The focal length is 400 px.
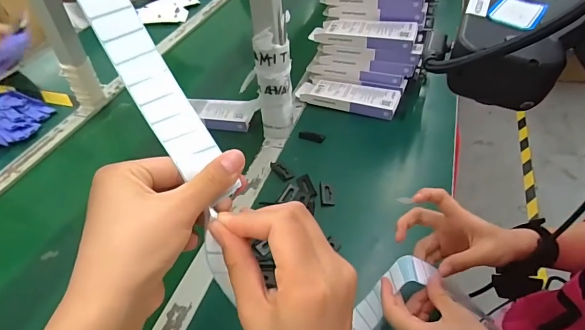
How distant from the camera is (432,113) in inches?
30.62

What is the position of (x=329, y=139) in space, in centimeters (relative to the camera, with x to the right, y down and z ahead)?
(7.0, -4.8, 74.7)

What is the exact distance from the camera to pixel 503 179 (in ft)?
5.548

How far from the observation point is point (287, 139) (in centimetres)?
75.2

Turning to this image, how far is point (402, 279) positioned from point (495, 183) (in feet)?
4.934

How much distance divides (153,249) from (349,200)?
45.1cm

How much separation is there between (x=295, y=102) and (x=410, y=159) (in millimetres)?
275

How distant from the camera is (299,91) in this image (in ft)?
2.740

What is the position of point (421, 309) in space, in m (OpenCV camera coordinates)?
(0.139, 0.155, 0.421)

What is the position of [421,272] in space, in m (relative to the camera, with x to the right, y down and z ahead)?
(0.140, 0.115, 0.423)

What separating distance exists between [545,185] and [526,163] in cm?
15.0

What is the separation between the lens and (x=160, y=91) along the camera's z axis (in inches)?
11.21

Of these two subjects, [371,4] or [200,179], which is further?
[371,4]

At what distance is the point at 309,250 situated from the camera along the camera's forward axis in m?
0.207

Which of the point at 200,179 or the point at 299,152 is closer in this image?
the point at 200,179

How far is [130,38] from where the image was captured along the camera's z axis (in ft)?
0.931

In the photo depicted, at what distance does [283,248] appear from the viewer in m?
0.206

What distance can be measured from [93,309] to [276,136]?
1.903 feet

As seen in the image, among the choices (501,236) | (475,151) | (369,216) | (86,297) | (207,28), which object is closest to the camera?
(86,297)

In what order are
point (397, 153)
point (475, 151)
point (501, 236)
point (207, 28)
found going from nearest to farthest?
point (501, 236)
point (397, 153)
point (207, 28)
point (475, 151)

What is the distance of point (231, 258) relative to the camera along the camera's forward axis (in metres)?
0.230

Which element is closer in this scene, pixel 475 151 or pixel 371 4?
pixel 371 4

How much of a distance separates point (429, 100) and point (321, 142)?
24.3 centimetres
